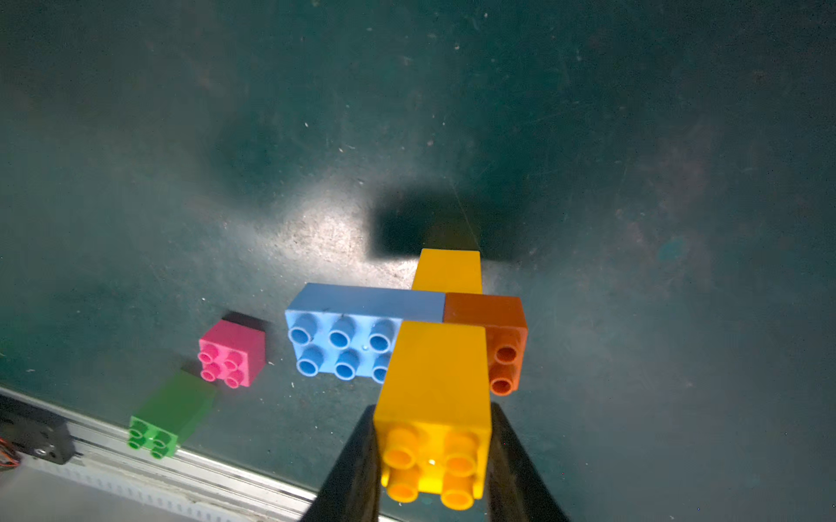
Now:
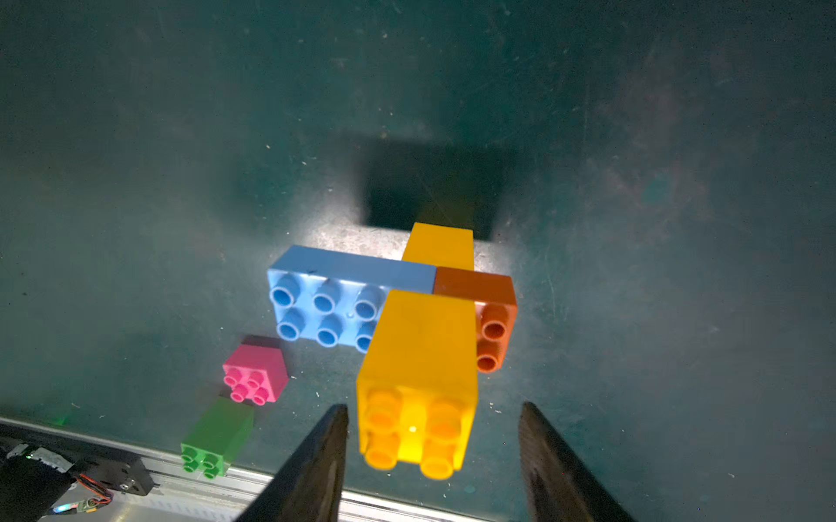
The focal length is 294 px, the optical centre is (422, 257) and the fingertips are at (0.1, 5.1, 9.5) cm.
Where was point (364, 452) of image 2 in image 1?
[386, 486]
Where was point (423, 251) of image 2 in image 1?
[432, 277]
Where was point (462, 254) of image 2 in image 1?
[470, 277]
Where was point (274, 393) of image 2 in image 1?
[249, 377]
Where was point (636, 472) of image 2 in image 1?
[588, 501]
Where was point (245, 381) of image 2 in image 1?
[221, 360]
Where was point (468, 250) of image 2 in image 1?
[476, 273]
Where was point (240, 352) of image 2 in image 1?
[219, 328]
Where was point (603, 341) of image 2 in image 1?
[589, 378]
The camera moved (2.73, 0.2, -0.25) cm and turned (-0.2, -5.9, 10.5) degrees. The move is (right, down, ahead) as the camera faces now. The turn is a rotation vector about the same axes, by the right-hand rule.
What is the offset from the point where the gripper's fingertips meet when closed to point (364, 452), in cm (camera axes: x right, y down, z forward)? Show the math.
Match in image 1: (386, 486)
Lens distortion: small
Without the rotation = (386, 486) rotated by (0.2, 5.9, -10.5) degrees = (458, 484)
Parallax in x = 458 - 364 = 94 px
Pixels from centre = 458 - 422 = 36 px
Depth = (focal length * move right - pixels from centre * move ahead) / parallax = (294 * 2.73 - 36 * (-0.25)) / 94 = (802.62 - (-9)) / 94 = 811.62 / 94 = 8.6 cm
Right of the camera: about -1.7 cm
Down from the camera: about 5.4 cm
From the fingertips = (right, down, depth) - fingertips = (-1.7, 5.4, 8.6) - (0.1, 5.1, 9.5) = (-1.8, 0.3, -0.9) cm
Is that point where the fingertips would close? yes
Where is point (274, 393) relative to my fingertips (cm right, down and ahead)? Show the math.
Match in image 1: (249, 377)
Lens distortion: small
Without the rotation = (249, 377) rotated by (0.2, 5.9, -10.5) degrees = (310, 395)
Parallax in x = 310 - 274 = 36 px
Pixels from centre = 310 - 422 = -112 px
Depth = (focal length * move right - pixels from centre * move ahead) / parallax = (294 * 2.73 - (-112) * (-0.25)) / 36 = (802.62 - 28) / 36 = 774.62 / 36 = 21.5 cm
Right of the camera: about -10.9 cm
Down from the camera: about 9.3 cm
From the fingertips = (right, down, depth) - fingertips = (-10.9, 9.3, 21.5) - (0.1, 5.1, 9.5) = (-11.0, 4.2, 12.0) cm
Is that point where the fingertips would close? no
